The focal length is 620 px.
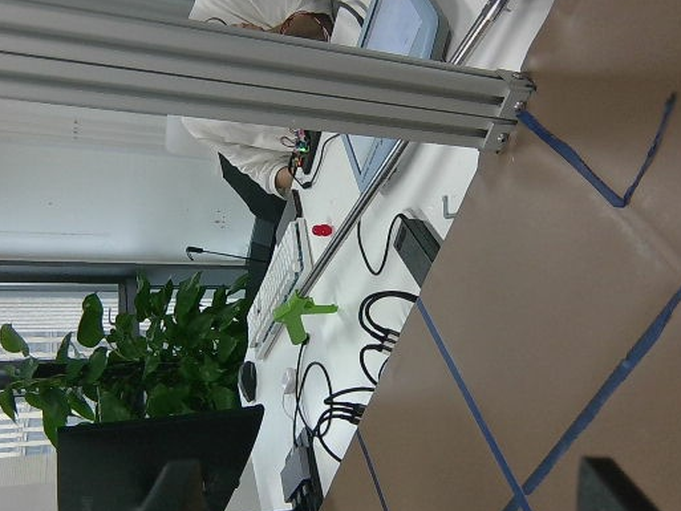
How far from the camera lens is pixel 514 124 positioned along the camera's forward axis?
525mm

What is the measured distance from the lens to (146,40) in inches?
15.70

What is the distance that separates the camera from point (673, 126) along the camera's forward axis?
0.392 m

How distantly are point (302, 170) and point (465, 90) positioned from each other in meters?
0.812

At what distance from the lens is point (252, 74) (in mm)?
433

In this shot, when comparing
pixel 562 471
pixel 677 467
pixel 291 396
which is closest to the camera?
pixel 677 467

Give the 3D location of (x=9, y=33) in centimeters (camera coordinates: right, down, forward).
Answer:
(-20.2, -13.6, 37.6)

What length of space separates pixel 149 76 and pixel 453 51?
0.470 m

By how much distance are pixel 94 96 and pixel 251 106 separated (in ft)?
0.349

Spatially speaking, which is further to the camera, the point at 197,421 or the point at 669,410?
the point at 197,421

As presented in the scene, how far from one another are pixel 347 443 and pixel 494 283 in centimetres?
50.1

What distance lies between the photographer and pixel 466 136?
52.2cm

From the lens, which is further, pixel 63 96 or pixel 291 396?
pixel 291 396

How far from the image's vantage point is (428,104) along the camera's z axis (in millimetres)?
489

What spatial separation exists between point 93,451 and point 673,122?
2.990 feet

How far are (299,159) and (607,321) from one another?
914mm

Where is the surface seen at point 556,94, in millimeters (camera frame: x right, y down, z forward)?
(171, -127, 488)

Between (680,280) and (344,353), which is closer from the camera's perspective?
(680,280)

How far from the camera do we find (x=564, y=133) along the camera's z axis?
48.0cm

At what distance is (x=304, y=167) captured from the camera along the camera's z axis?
1266 mm

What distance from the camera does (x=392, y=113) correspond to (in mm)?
486

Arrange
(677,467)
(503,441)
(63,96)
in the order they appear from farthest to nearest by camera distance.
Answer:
(503,441) > (63,96) > (677,467)

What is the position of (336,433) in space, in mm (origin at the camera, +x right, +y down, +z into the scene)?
(-7, 292, 1017)
